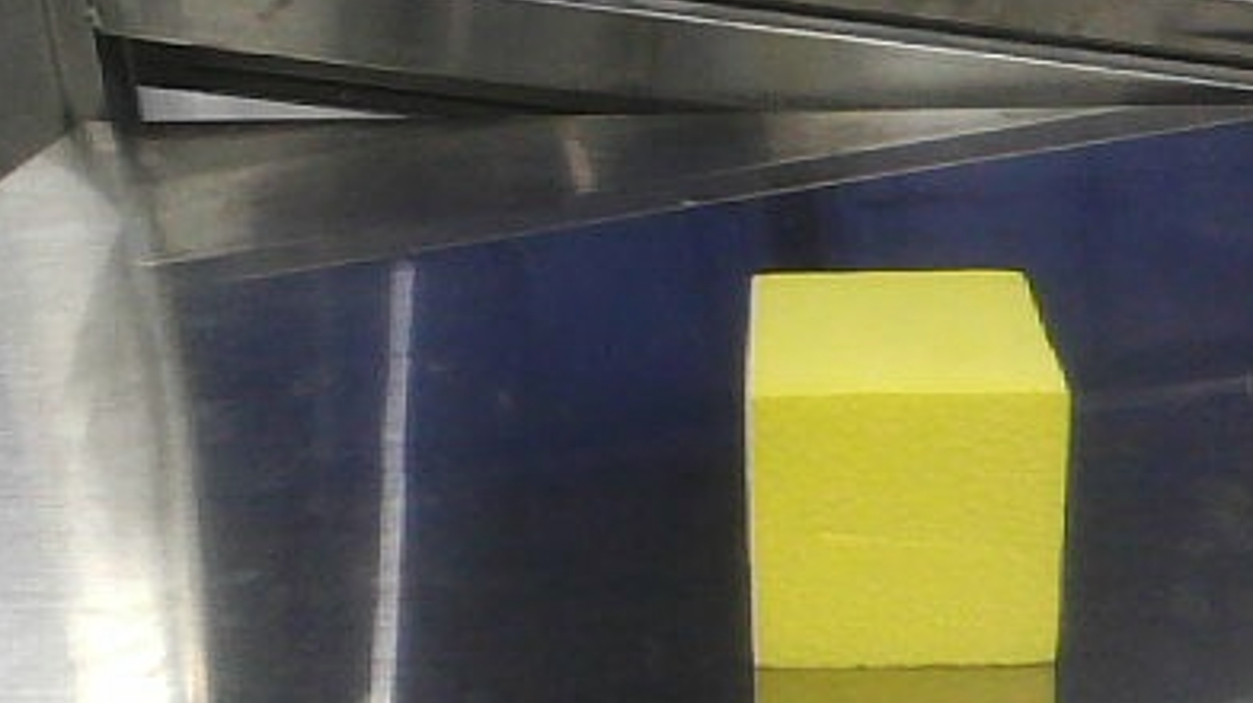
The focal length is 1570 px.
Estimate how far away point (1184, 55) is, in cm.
70.7
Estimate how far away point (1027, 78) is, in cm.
70.6
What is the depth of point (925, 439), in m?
0.290
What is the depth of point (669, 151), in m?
0.685
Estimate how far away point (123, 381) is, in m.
0.722
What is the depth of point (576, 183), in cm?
69.4
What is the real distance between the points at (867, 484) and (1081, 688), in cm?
6.1
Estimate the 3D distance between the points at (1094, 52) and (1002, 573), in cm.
45.2
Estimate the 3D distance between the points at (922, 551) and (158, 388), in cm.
56.1
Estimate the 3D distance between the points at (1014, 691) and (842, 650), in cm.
3.5
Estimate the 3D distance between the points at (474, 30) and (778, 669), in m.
0.422
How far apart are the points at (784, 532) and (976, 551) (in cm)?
3.7
